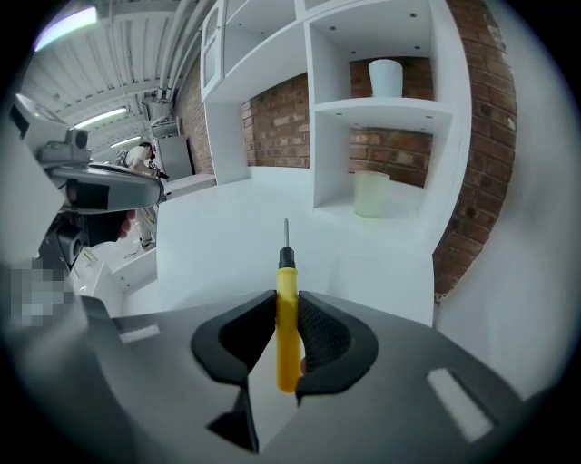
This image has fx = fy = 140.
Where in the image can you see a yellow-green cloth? Not visible
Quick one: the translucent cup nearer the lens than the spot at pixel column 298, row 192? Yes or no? Yes
